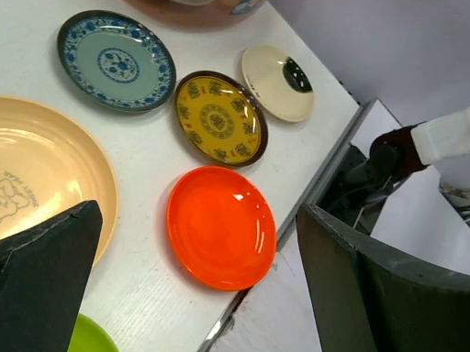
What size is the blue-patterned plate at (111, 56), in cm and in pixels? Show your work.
True size ≈ 14.8 cm
Edge pixels: (62, 25), (169, 94)
Apparent size = sqrt((169 - 62)^2 + (94 - 25)^2) = 127 px
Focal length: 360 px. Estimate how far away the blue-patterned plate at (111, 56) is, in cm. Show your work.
Distance from the camera = focal length * true size / apparent size = 360 * 14.8 / 127 = 42.0 cm
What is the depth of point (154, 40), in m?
0.491
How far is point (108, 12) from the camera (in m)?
0.465
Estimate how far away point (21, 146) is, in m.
0.352
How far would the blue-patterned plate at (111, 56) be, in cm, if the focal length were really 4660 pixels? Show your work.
Distance from the camera = focal length * true size / apparent size = 4660 * 14.8 / 127 = 543.1 cm
